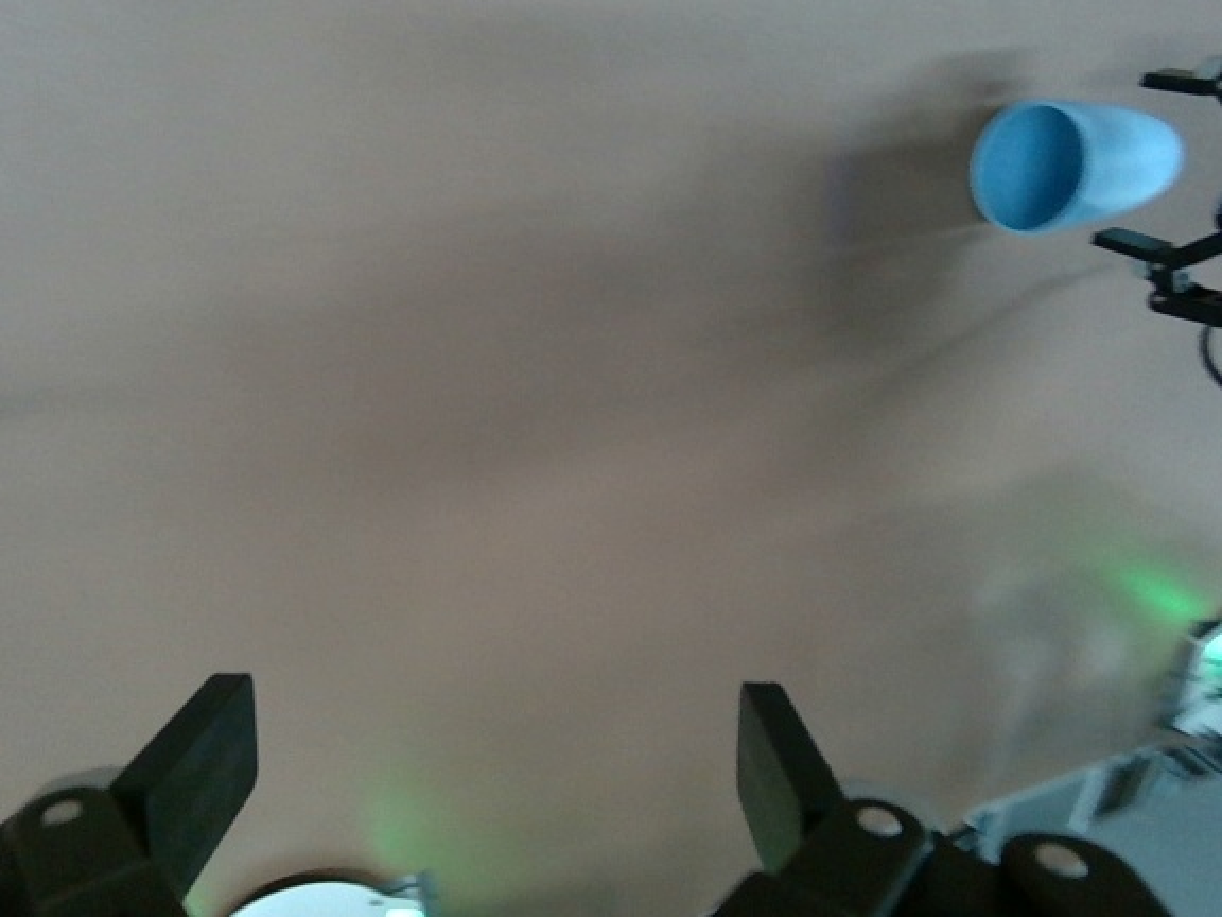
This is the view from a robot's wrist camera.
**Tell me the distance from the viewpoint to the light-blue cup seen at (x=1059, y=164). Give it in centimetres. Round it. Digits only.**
52

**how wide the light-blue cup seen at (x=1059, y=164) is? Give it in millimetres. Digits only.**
72

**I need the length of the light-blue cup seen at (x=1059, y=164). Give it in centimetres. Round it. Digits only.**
14

